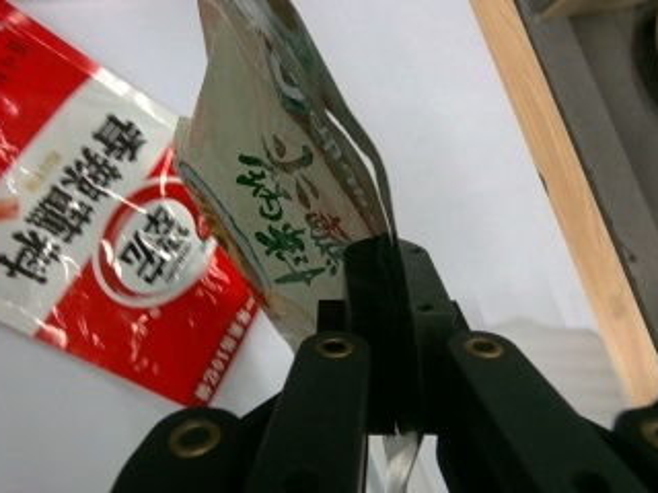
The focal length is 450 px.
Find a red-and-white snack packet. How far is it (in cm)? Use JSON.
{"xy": [60, 237], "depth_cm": 25.1}
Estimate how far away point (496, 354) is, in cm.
7.0
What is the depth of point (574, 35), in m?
1.459
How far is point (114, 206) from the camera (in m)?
0.266
